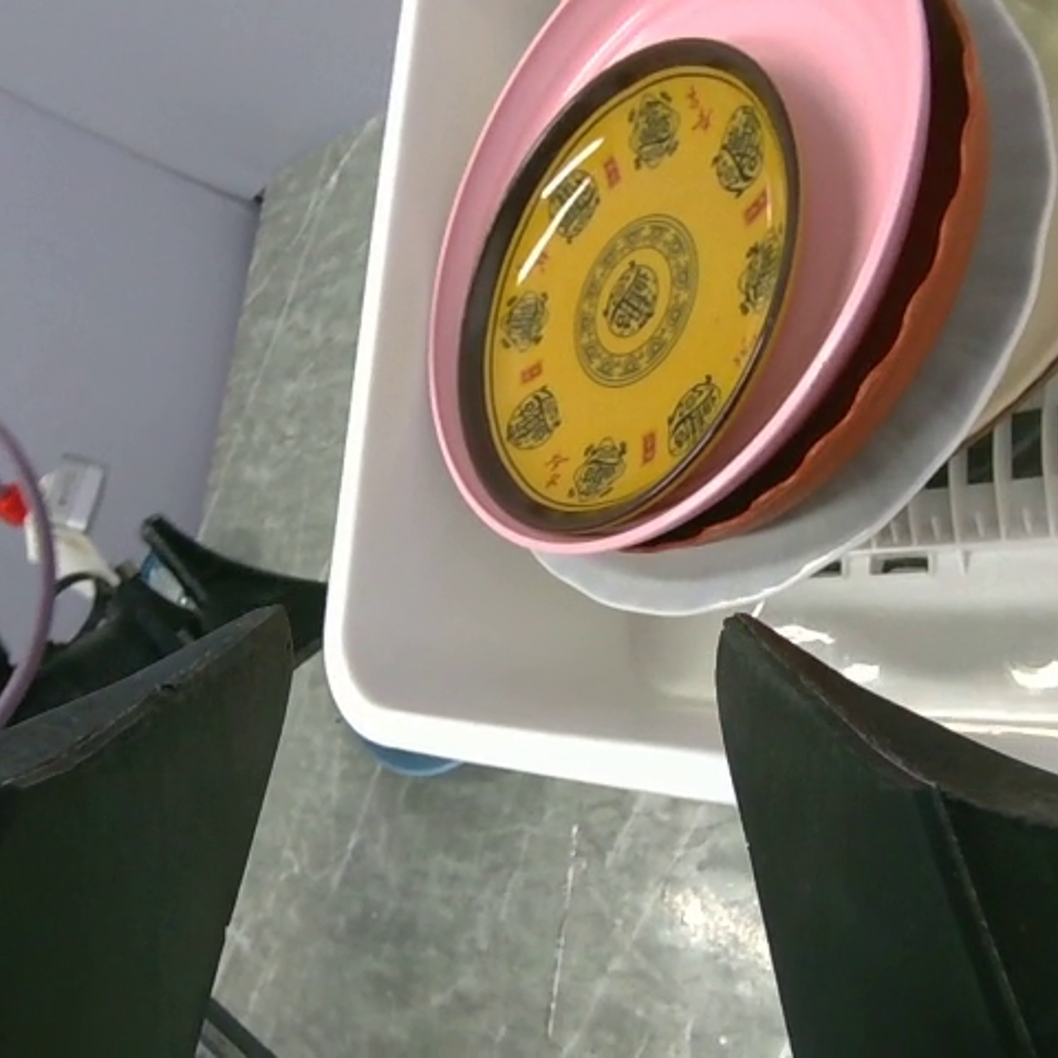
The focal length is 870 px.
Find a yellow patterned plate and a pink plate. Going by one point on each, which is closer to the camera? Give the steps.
Yellow patterned plate: at (631, 281), depth: about 27.4 cm
Pink plate: at (847, 60), depth: about 20.4 cm
Depths: 20.4 < 27.4
Answer: pink plate
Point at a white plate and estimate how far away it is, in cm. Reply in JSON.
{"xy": [739, 571], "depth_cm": 23.7}
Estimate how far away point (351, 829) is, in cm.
55.3
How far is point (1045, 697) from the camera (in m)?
0.277
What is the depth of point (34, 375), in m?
0.743
